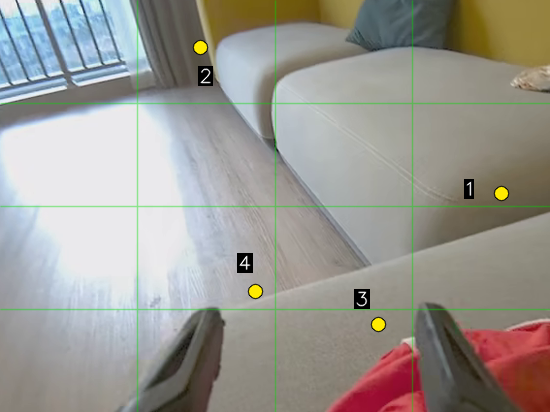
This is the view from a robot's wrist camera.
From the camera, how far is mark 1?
It's 25.9 inches away.
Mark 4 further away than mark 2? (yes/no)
no
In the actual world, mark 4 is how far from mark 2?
That's roughly 101.7 inches.
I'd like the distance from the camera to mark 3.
Roughly 16.8 inches.
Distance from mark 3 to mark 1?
Around 13.6 inches, point to point.
